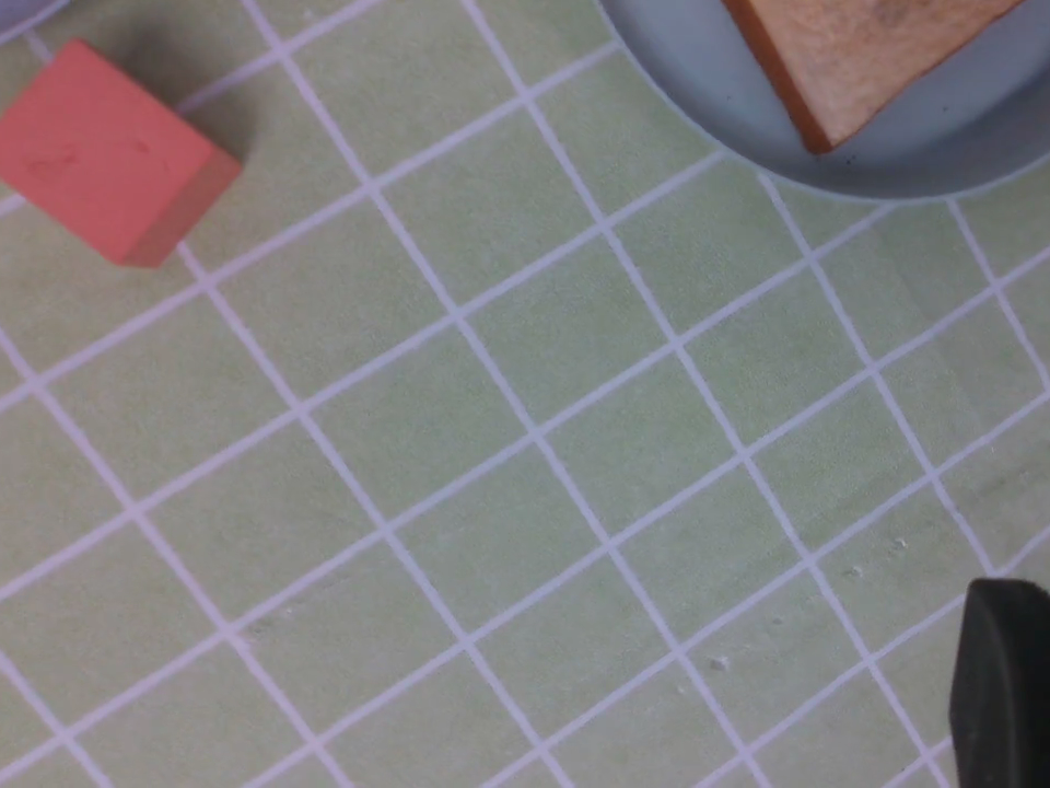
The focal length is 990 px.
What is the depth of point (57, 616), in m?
0.26
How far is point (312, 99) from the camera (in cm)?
25.8
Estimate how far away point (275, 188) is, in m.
0.26
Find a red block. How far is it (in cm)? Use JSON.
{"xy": [100, 153], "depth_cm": 21.8}
